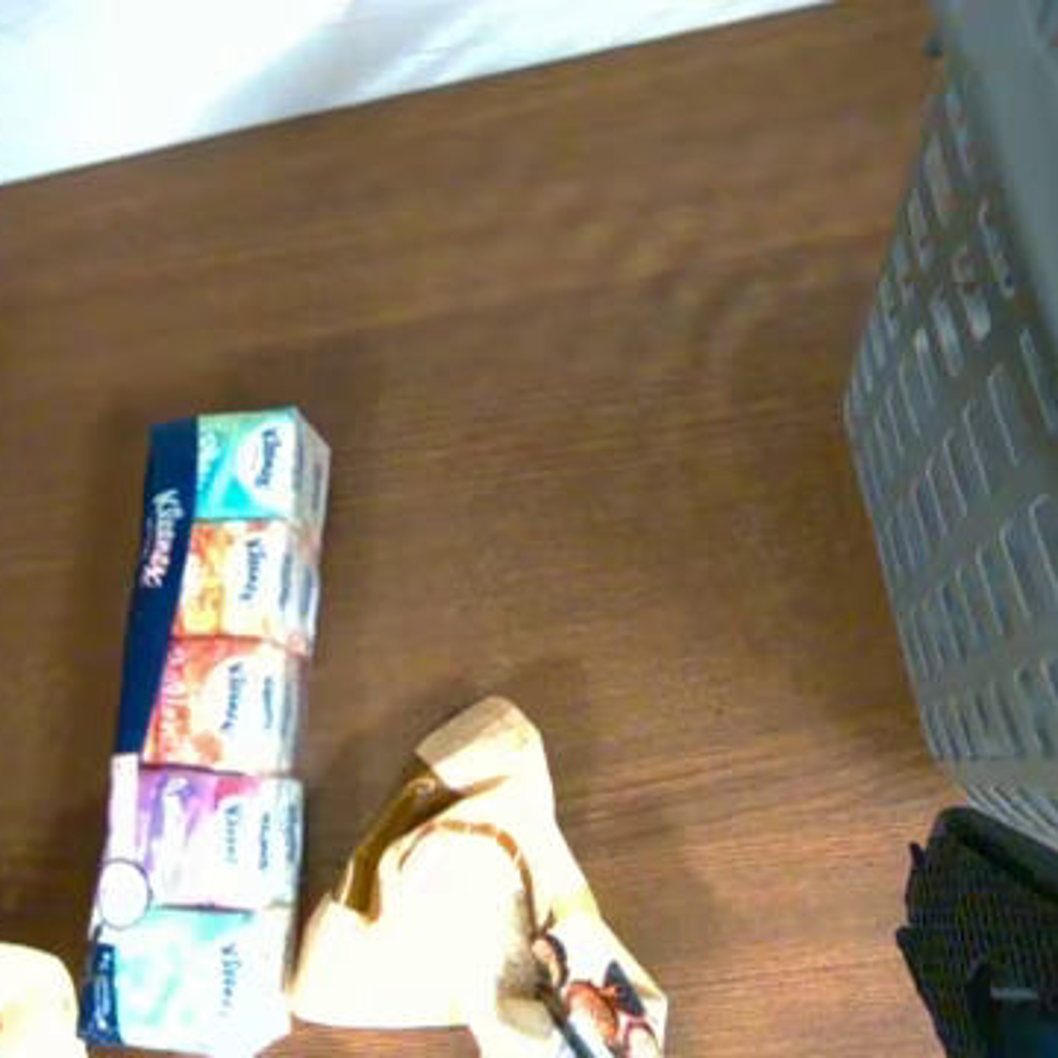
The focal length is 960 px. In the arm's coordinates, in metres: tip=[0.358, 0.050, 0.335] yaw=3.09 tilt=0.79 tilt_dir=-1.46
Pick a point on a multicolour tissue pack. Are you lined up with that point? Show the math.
Multicolour tissue pack: at (198, 877)
Spot straight below the gripper: (568, 851)
Gap right in the picture ~ -0.146 m
Gap up in the picture ~ -0.012 m
Picture right, in the arm's axes = (cos(yaw), sin(yaw)) = (cos(3.09), sin(3.09)) = (-0.999, 0.052)
Picture up, in the arm's axes = (-sin(yaw), cos(yaw)) = (-0.052, -0.999)
Move = gap right * picture right + gap up * picture up = -0.146 * (-0.999, 0.052) + (-0.012) * (-0.052, -0.999) = (0.146, 0.004) m
New position = tip + move = (0.358, 0.050) + (0.146, 0.004) = (0.504, 0.054) m
Length of the move = sqrt(0.146**2 + 0.004**2) = 0.146 m
Lined up (within 0.02 m)? 0.146 >= 0.02, so no
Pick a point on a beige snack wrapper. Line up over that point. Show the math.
Beige snack wrapper: at (459, 938)
Spot straight below the gripper: (568, 851)
Gap right in the picture ~ -0.044 m
Gap up in the picture ~ -0.034 m
Picture right, in the arm's axes = (cos(yaw), sin(yaw)) = (cos(3.09), sin(3.09)) = (-0.999, 0.052)
Picture up, in the arm's axes = (-sin(yaw), cos(yaw)) = (-0.052, -0.999)
Move = gap right * picture right + gap up * picture up = -0.044 * (-0.999, 0.052) + (-0.034) * (-0.052, -0.999) = (0.046, 0.032) m
New position = tip + move = (0.358, 0.050) + (0.046, 0.032) = (0.404, 0.082) m
Length of the move = sqrt(0.046**2 + 0.032**2) = 0.056 m
Lined up before the move (within 0.02 m)? 0.056 >= 0.02, so no
